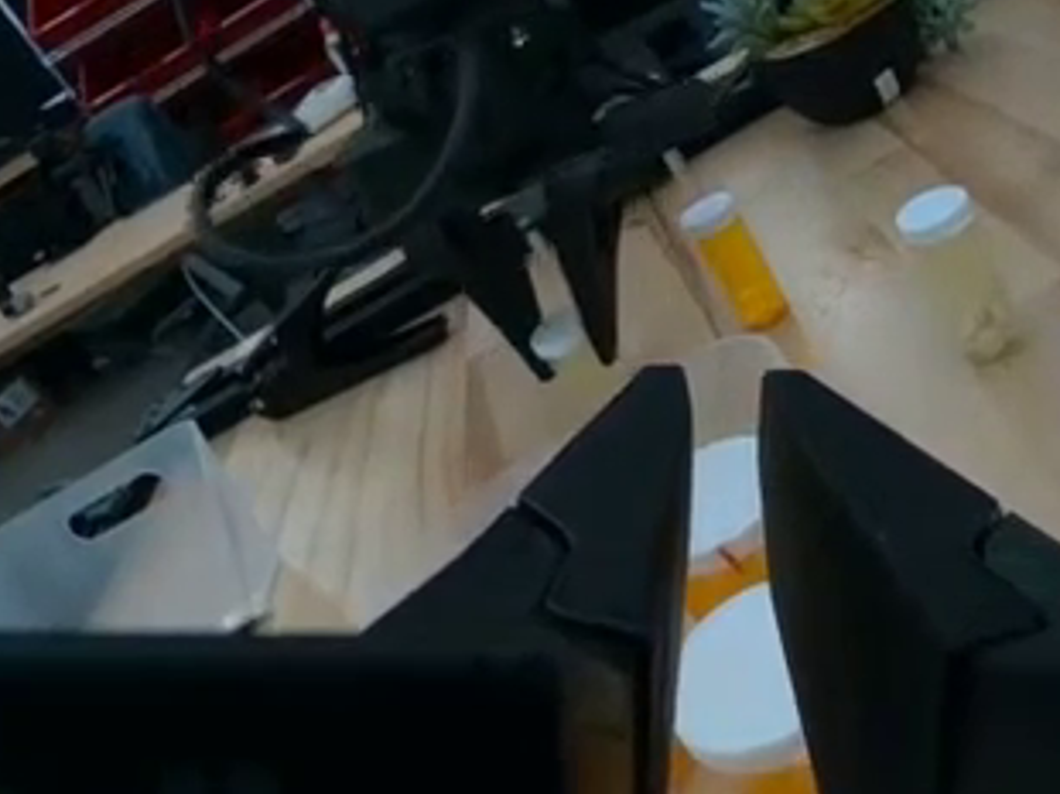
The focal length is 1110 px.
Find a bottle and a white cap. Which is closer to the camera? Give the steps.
Bottle: at (712, 224), depth ≈ 49.0 cm
White cap: at (736, 703), depth ≈ 22.6 cm
Comparison: 22.6 < 49.0
Closer: white cap
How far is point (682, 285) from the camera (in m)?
0.588
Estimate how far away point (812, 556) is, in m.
0.086
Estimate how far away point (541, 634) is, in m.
0.059
